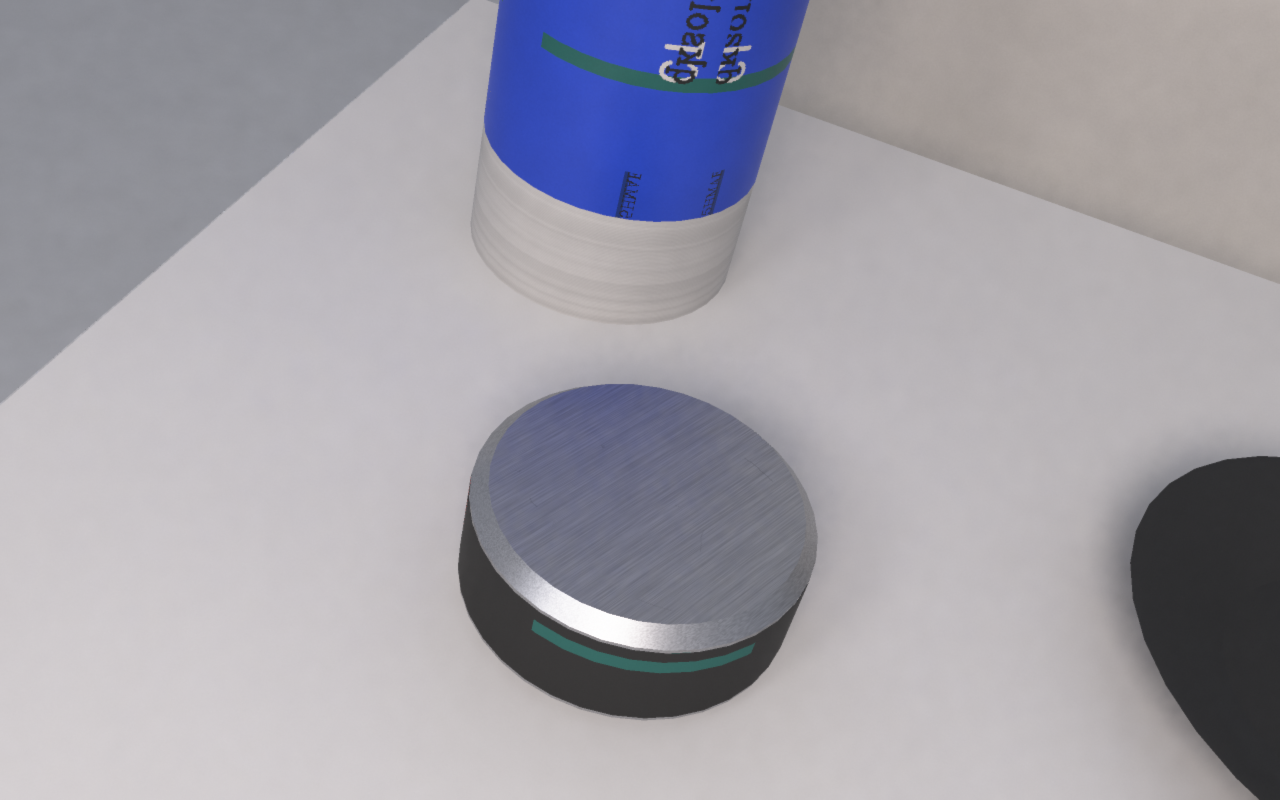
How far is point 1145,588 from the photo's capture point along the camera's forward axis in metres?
0.35

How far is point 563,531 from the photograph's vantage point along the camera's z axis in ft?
1.00

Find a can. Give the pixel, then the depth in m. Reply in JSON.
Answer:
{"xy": [634, 550], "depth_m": 0.305}

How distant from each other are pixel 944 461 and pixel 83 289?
127.6 centimetres

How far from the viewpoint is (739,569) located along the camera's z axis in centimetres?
30.7

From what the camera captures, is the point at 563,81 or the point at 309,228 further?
the point at 309,228

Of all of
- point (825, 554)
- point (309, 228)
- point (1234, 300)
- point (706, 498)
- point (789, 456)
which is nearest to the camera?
point (706, 498)

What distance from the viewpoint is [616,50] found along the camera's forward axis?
0.36m

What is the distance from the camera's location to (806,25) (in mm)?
614

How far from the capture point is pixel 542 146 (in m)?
0.38

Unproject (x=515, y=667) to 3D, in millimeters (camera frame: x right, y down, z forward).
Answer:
(-29, 62, 310)

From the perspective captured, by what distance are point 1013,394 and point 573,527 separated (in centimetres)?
18.7

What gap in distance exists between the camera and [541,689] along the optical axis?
0.31 m

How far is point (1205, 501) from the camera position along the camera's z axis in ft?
1.26

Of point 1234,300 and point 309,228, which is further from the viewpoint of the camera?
point 1234,300

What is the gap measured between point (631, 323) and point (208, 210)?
4.278ft

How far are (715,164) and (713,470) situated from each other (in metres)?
0.10

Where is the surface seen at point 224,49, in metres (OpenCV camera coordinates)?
(-0.580, -0.489, 1.867)
